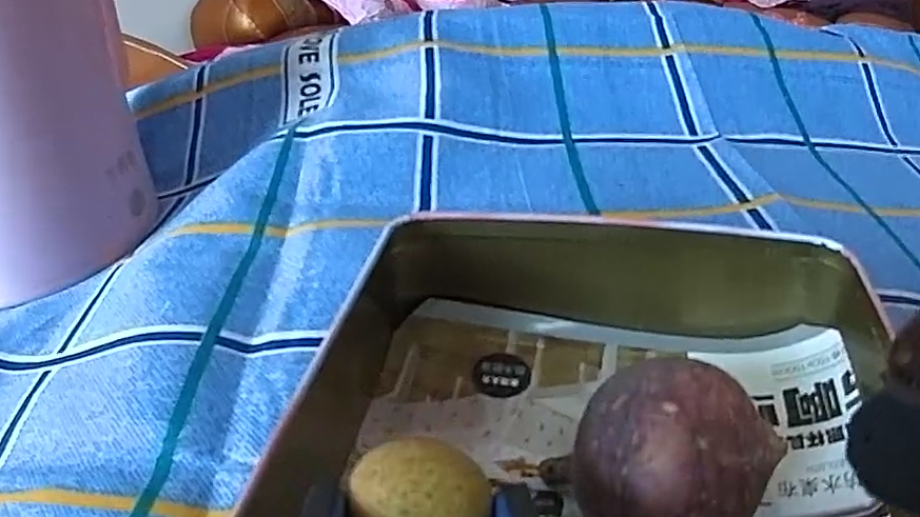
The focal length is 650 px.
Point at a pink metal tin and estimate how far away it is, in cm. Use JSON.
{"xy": [607, 246], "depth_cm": 19.5}
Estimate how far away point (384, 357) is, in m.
0.212
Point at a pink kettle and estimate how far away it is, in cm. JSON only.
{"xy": [1, 76], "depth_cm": 23.0}
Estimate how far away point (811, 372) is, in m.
0.179
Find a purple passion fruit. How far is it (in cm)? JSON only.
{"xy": [670, 462], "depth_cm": 12.3}
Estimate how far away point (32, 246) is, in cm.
27.6
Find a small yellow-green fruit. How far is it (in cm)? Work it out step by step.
Location: (419, 502)
Endpoints: (348, 503), (490, 503)
Apparent size = 490 - 348 = 142 px
True size: about 2.6 cm
Distance from the camera = focal length * true size / apparent size = 650 * 2.6 / 142 = 11.9 cm
